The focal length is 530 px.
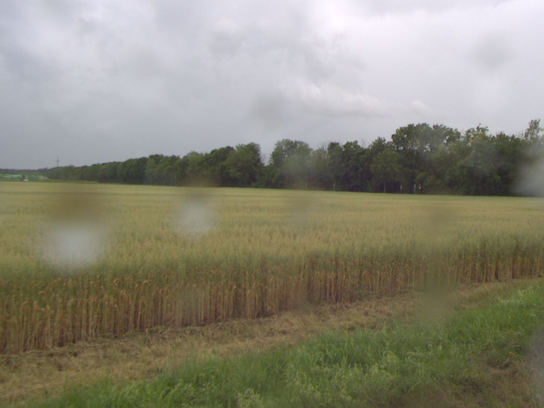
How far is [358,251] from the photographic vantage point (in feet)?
28.8

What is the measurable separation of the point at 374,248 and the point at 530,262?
4.81 m

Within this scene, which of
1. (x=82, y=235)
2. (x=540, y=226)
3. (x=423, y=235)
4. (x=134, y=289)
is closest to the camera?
(x=134, y=289)

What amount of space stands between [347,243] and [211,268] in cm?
265

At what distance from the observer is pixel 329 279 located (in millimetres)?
8907

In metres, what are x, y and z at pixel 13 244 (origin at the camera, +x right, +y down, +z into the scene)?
(-3.60, 0.54, 7.90)

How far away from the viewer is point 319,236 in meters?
10.5

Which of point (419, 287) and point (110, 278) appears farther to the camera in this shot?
point (419, 287)

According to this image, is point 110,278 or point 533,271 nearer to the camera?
point 110,278

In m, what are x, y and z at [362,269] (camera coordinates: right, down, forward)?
(1.58, 1.10, 9.18)

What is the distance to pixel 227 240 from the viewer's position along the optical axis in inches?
357

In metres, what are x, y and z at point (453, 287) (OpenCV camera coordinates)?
(3.43, 1.51, 9.81)

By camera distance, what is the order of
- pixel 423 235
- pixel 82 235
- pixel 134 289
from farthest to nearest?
1. pixel 423 235
2. pixel 82 235
3. pixel 134 289

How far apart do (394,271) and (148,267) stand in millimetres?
4586

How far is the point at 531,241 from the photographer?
38.0 ft

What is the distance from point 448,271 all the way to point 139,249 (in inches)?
231

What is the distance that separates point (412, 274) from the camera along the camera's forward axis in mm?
9671

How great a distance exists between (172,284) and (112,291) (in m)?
0.74

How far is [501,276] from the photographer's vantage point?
10.9 metres

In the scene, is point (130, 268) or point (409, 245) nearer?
point (130, 268)

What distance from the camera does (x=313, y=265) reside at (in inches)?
357

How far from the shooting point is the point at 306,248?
8.73 metres

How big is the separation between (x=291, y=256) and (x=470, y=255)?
175 inches
